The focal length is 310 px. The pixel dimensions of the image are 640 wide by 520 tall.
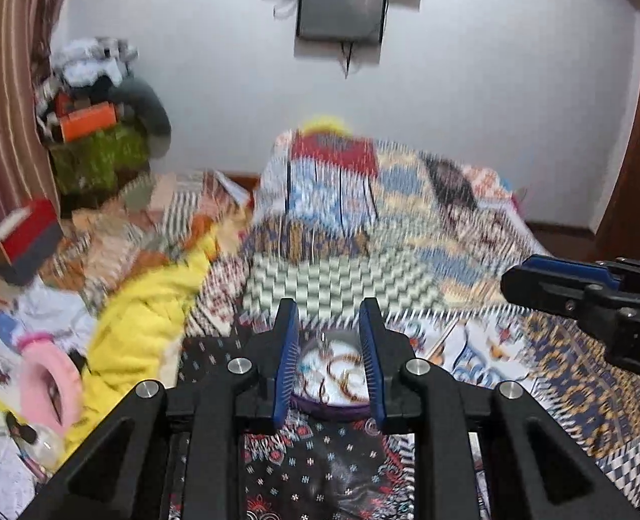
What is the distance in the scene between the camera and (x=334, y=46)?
1.202 m

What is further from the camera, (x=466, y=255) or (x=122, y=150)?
(x=122, y=150)

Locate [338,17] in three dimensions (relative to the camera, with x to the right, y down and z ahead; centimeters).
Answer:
(7.2, -106.7, 106.2)

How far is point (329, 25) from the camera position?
1.087 meters

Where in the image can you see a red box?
(27, 233)

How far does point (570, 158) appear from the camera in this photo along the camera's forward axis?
4.721 ft

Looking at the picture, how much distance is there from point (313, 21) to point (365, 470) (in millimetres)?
1509

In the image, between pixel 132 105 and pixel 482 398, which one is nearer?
pixel 482 398

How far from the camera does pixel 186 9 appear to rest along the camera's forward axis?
105.8 cm

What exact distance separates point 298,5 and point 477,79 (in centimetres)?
96.8

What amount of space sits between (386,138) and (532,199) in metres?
1.091

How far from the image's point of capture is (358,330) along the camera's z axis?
363 mm

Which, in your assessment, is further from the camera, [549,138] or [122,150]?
[549,138]

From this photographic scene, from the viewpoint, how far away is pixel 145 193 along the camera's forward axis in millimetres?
960

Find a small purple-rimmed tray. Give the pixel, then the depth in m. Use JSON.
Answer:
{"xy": [329, 409], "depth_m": 0.264}

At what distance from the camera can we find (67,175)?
113.4 centimetres

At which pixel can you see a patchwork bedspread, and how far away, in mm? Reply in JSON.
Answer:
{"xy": [430, 218], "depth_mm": 707}

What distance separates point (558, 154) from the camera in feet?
4.701

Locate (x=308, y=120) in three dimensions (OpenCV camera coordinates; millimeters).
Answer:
(-60, -699, 1447)

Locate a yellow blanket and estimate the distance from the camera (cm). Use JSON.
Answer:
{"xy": [147, 308], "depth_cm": 41.4}

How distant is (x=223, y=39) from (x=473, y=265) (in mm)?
1474
